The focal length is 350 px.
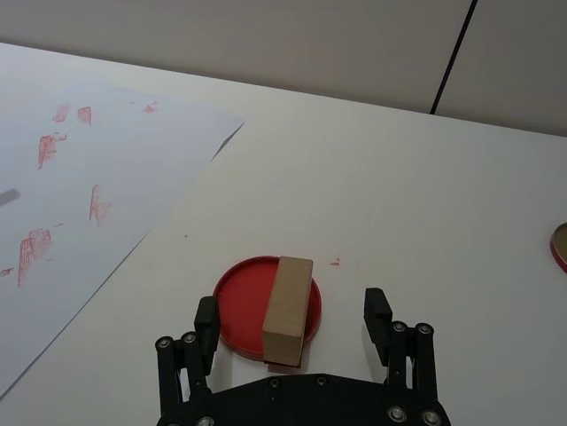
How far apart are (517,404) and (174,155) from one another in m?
0.288

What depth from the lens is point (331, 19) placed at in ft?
1.048

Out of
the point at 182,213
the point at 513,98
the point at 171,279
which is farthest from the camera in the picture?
the point at 513,98

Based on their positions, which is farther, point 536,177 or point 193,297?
point 536,177

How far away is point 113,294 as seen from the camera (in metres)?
0.213

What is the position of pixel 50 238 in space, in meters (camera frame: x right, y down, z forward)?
(-0.161, 0.017, 0.240)

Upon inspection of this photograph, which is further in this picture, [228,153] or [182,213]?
[228,153]

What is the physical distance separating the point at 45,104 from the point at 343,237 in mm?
323

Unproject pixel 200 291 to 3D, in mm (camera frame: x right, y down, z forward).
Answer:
(-51, 48, 215)

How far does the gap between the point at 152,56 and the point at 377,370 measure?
39.6 centimetres

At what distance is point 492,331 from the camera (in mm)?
204

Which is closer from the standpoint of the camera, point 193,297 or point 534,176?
point 193,297

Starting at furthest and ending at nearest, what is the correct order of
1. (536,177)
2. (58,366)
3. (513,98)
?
(513,98) → (536,177) → (58,366)

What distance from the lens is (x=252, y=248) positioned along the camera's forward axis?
0.239m

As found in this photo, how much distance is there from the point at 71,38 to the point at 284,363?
0.449 meters

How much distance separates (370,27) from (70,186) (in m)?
0.292

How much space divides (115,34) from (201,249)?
0.308 metres

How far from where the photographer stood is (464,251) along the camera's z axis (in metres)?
0.242

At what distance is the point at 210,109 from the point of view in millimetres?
348

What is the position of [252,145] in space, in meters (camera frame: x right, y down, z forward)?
(-0.027, -0.060, 0.311)

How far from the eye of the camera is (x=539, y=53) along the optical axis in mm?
293

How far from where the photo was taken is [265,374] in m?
0.180

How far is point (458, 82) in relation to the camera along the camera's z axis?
327mm
